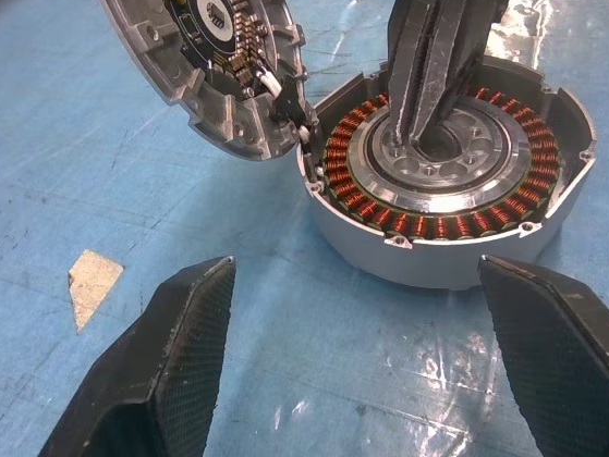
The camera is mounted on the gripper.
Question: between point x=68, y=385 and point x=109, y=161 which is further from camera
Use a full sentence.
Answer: Measured from the camera, the farther of point x=68, y=385 and point x=109, y=161 is point x=109, y=161.

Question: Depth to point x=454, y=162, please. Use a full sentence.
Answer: The depth of point x=454, y=162 is 140 mm.

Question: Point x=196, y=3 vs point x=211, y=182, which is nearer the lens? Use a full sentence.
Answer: Weighing point x=196, y=3 against point x=211, y=182 for camera distance, the nearer is point x=196, y=3.

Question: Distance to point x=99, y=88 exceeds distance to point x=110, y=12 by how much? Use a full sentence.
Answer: Taking point x=110, y=12 as the reference, point x=99, y=88 is farther away by 161 mm.

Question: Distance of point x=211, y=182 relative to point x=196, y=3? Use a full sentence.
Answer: The Euclidean distance from point x=196, y=3 to point x=211, y=182 measures 81 mm.

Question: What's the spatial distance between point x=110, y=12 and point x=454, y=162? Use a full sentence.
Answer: Taking depth into account, point x=110, y=12 and point x=454, y=162 are 106 mm apart.

